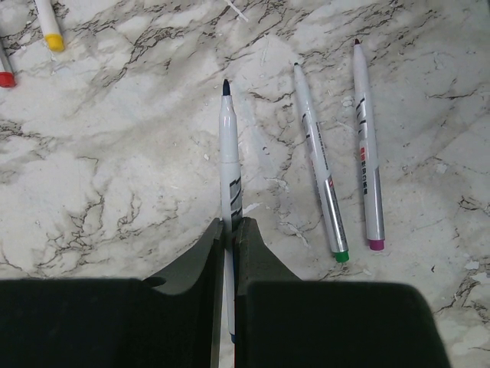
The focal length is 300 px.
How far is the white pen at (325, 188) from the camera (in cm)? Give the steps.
Physical span: about 13.0 cm
Opposite edges: (297, 63), (342, 262)
Apparent span = sqrt((342 - 297)^2 + (262 - 63)^2) = 204 px
Depth = focal length * physical span / apparent span = 300 * 13.0 / 204 = 19.1 cm
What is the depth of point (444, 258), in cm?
19.5
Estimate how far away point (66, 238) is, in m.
0.221
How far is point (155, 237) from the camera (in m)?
0.214
